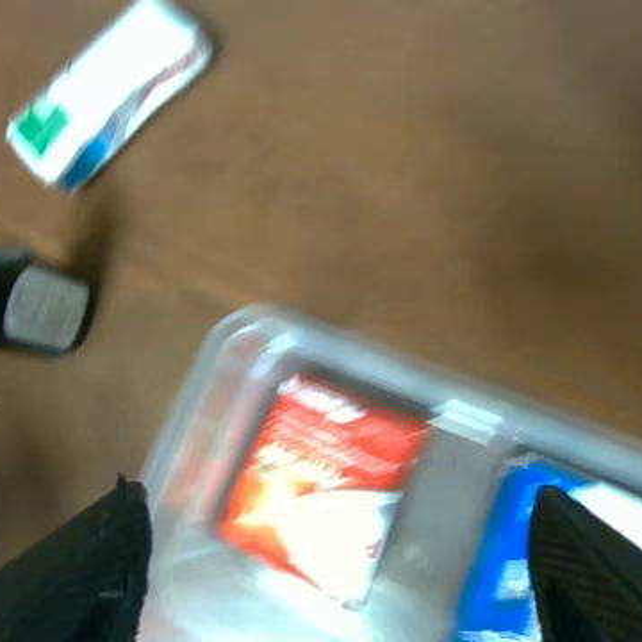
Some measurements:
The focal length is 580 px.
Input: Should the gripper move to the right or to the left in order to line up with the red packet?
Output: Left
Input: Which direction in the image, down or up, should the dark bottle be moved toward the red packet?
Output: Down
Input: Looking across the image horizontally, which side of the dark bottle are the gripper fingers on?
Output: Right
